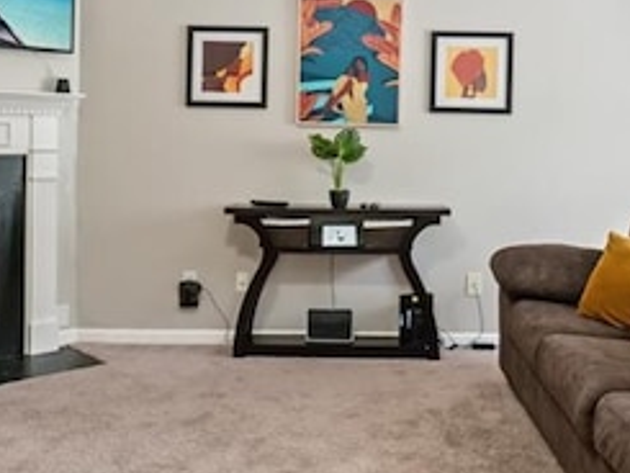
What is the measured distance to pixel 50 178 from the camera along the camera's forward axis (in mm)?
3969

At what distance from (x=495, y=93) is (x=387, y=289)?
1.25m

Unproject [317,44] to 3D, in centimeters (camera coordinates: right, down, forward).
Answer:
(2, -108, 398)

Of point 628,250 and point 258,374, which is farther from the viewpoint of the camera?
point 258,374

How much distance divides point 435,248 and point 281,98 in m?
1.20

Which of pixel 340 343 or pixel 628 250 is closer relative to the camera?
pixel 628 250

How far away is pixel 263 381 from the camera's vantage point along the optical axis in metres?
3.53

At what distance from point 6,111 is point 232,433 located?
2066 millimetres

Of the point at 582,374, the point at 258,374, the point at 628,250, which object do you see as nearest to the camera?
the point at 582,374

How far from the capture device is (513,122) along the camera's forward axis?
397 centimetres

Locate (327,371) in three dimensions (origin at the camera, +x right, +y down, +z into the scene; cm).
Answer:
(7, 65, 368)

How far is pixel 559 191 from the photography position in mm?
3983

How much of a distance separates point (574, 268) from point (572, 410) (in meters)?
1.05

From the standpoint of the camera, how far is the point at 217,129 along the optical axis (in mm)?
4103

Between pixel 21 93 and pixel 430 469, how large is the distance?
2.71 metres

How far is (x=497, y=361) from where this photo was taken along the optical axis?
12.5ft

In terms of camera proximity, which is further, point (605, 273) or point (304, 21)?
point (304, 21)

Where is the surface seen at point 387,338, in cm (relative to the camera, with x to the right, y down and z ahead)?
(41, 55, 413)

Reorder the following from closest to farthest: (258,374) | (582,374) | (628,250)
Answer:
(582,374)
(628,250)
(258,374)

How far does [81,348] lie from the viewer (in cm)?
411

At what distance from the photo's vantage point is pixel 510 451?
2711mm

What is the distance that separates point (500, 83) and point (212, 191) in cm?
172

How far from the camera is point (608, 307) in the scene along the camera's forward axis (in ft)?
8.93
